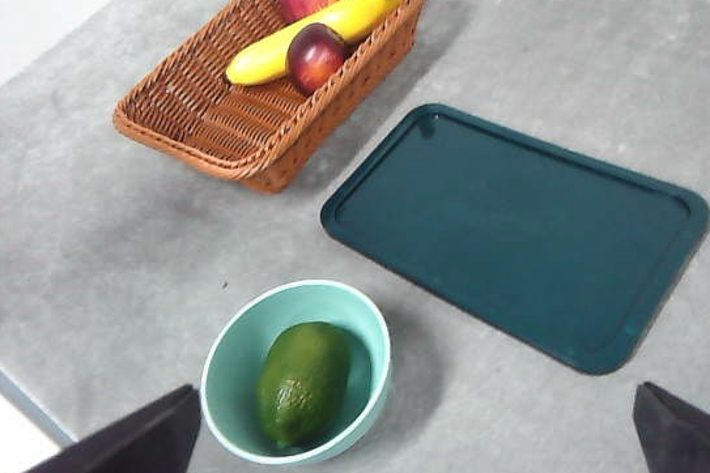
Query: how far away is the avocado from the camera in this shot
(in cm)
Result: Looks like 36.1 cm.
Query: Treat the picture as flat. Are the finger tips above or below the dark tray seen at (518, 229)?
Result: In the picture, the finger tips are below the dark tray seen at (518, 229).
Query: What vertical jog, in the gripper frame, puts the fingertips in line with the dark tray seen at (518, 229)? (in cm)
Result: The TCP, moving up or down in the gripper's own frame to center on the dark tray seen at (518, 229), needs to go 6.6 cm down.
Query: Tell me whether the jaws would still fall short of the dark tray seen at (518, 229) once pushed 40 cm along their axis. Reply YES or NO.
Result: NO
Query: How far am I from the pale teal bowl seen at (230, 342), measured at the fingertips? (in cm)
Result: My estimate: 28.7 cm.
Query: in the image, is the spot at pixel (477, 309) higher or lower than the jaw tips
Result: In the image, the spot at pixel (477, 309) appears higher than the jaw tips.
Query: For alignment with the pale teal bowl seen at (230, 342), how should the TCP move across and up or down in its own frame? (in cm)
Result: The gripper should go 12.1 cm to the left and 11.6 cm down.
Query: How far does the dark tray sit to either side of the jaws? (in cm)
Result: My estimate is 7.6 cm to the right.
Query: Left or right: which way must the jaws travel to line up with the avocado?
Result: Left, as far as I can tell.
